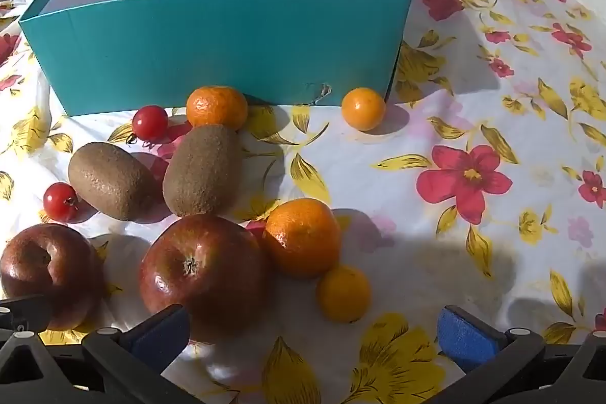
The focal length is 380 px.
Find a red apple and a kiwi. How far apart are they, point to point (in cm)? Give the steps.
Red apple: pixel (206, 264), depth ≈ 17.1 cm
Kiwi: pixel (201, 182), depth ≈ 21.6 cm
Difference across the image ≈ 4.5 cm
Depth difference = 21.6 - 17.1 = 4.5 cm
Distance = √(difference across the image² + depth difference²) = √(4.5² + 4.5²) = 6.4 cm
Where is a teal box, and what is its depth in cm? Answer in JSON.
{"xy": [283, 4], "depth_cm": 21.0}
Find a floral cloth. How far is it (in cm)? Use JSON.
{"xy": [529, 182], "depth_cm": 27.3}
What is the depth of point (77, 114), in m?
0.282
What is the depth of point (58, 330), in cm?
18.0
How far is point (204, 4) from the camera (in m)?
0.204
